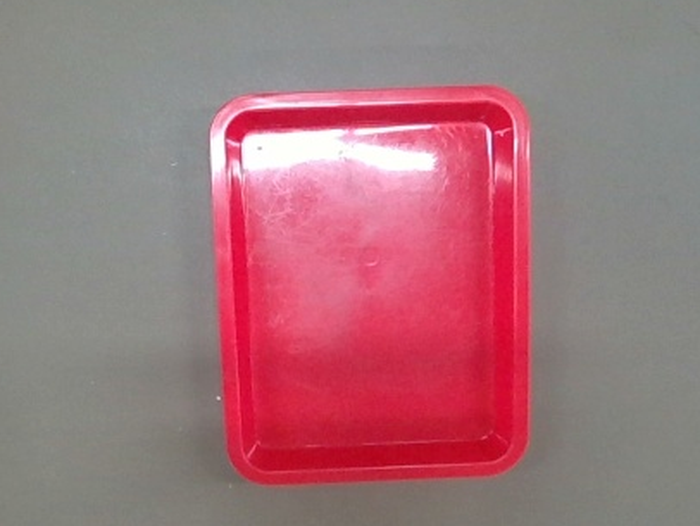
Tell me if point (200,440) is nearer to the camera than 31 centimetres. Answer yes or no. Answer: no
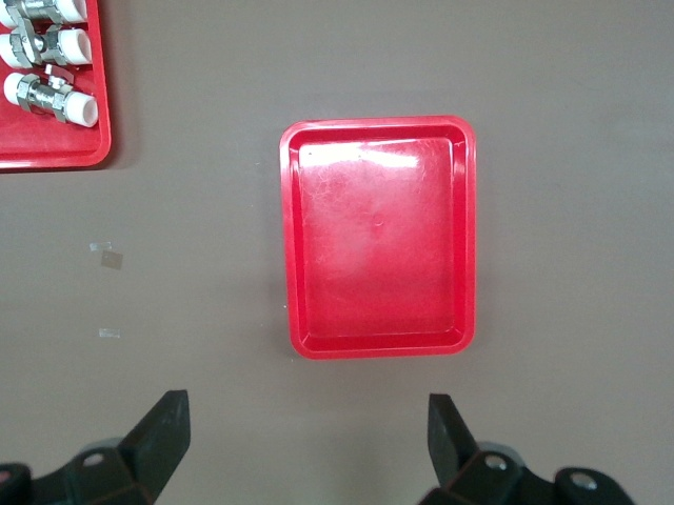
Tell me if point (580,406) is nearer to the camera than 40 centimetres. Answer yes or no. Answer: no
